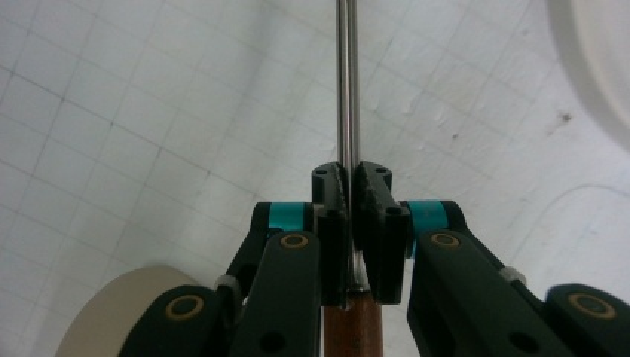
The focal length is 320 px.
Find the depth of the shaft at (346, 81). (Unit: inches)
3.7in
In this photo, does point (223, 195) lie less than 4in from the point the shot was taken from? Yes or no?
no
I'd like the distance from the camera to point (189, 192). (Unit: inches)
6.0in
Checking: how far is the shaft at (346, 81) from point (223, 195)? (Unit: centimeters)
8.6cm
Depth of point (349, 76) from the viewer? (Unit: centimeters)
9.4cm
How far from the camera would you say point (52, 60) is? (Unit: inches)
5.6in
